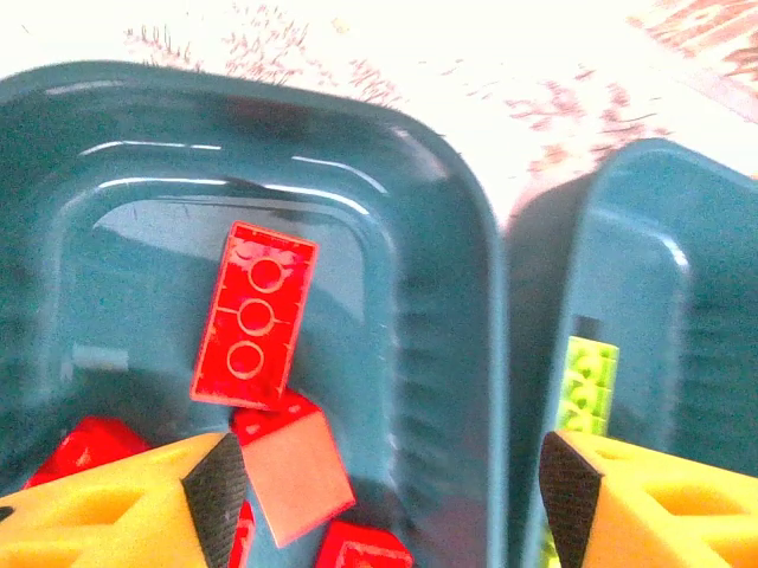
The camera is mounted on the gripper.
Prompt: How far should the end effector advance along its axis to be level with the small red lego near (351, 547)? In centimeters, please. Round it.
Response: 5 centimeters in the pointing direction.

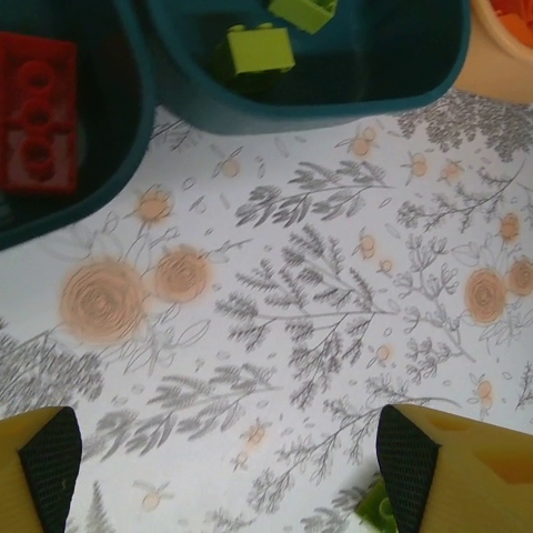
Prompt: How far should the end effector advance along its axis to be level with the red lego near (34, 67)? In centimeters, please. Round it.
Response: 13 centimeters in the pointing direction.

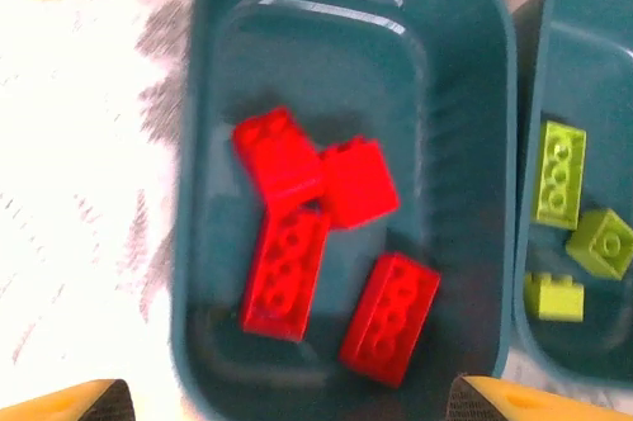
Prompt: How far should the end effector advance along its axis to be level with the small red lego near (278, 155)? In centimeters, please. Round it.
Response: 17 centimeters in the pointing direction.

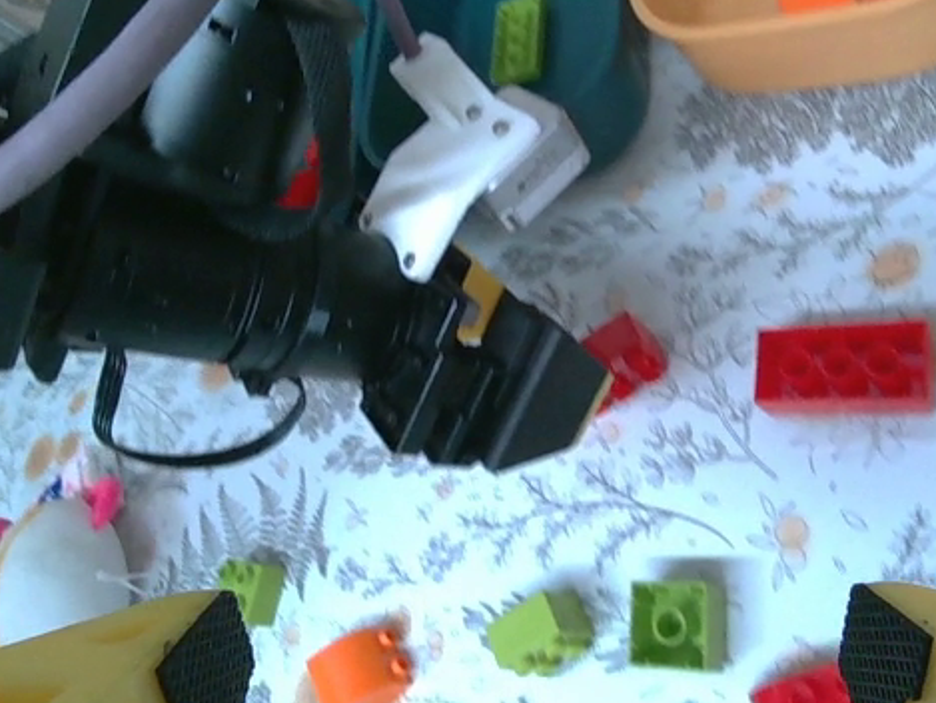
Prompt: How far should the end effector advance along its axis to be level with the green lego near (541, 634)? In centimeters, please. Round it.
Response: 16 centimeters in the pointing direction.

